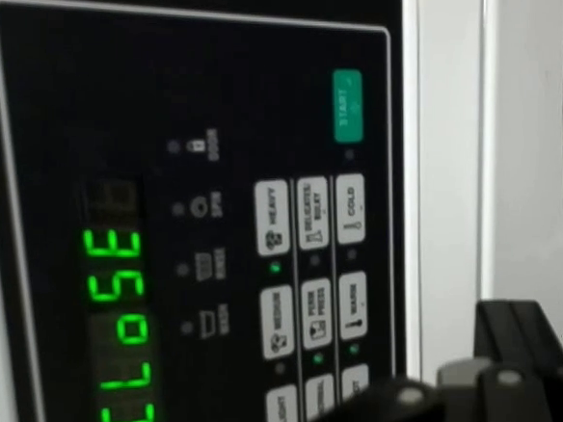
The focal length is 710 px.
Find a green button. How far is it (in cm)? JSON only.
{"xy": [348, 80], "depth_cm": 23.2}
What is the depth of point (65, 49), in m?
0.177
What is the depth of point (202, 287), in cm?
21.1
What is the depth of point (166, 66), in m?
0.194
